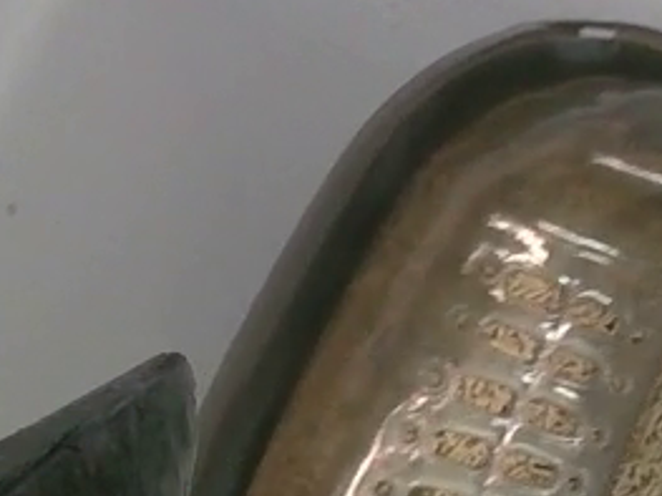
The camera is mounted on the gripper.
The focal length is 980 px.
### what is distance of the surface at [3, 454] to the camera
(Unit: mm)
110

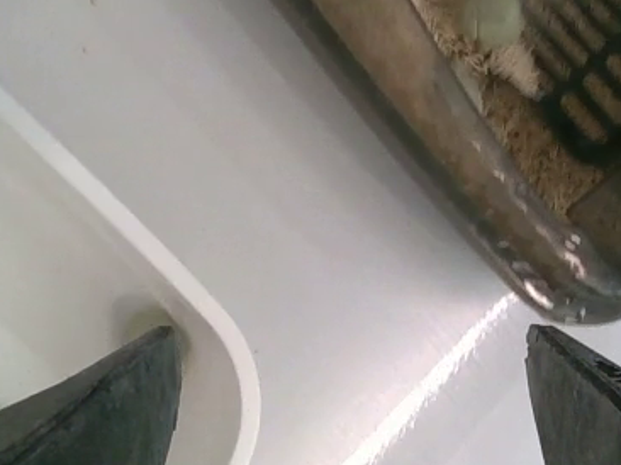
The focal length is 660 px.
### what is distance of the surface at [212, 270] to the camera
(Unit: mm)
341

